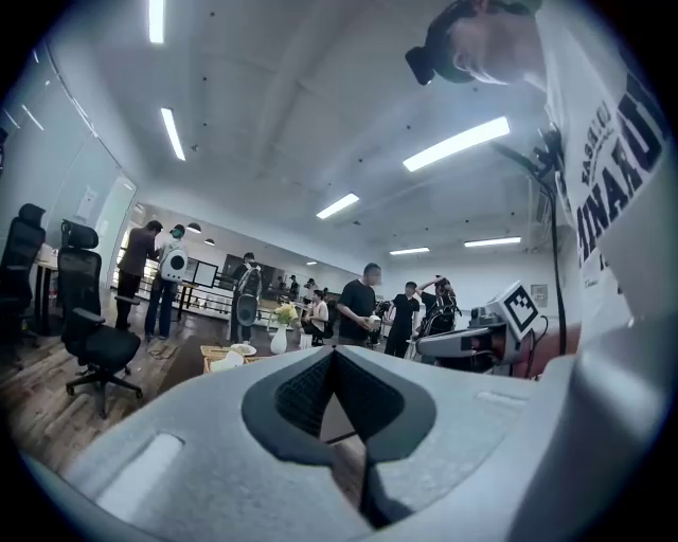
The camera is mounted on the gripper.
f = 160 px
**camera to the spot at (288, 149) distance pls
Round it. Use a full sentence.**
The spot at (288, 149) appears at a camera distance of 272 centimetres.

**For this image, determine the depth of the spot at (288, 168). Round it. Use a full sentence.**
Seen from the camera, the spot at (288, 168) lies at a depth of 319 centimetres.

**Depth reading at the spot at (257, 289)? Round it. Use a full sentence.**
Looking through the camera, the spot at (257, 289) is about 236 centimetres away.

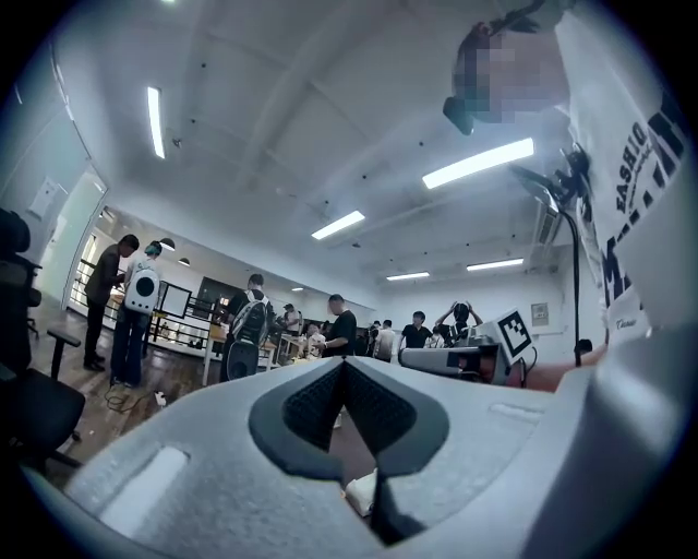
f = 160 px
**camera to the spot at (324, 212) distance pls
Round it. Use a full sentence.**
The spot at (324, 212) appears at a camera distance of 355 centimetres.

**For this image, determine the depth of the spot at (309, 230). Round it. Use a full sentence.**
Seen from the camera, the spot at (309, 230) lies at a depth of 421 centimetres.

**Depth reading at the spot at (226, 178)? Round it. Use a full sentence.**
Looking through the camera, the spot at (226, 178) is about 282 centimetres away.

